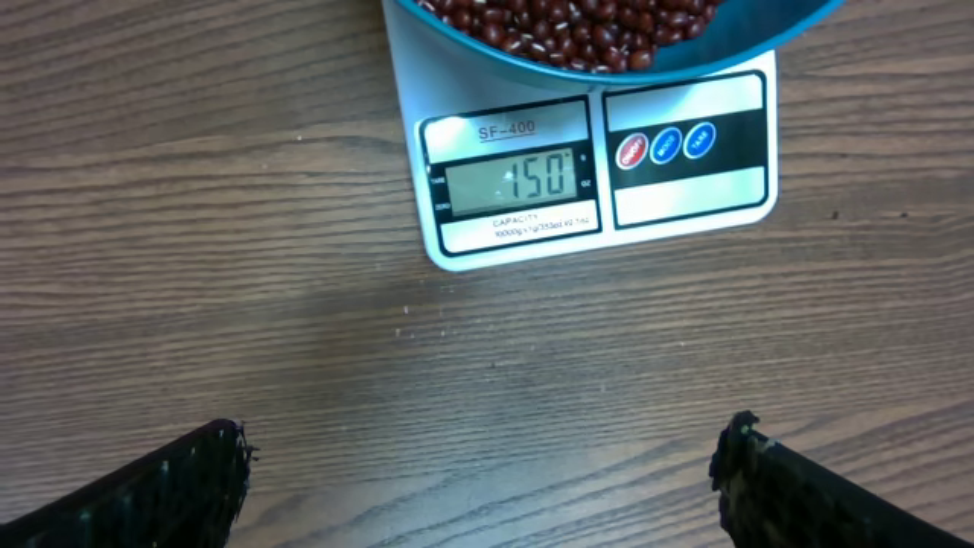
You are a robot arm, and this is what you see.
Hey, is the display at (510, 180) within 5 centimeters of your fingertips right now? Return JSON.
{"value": false}
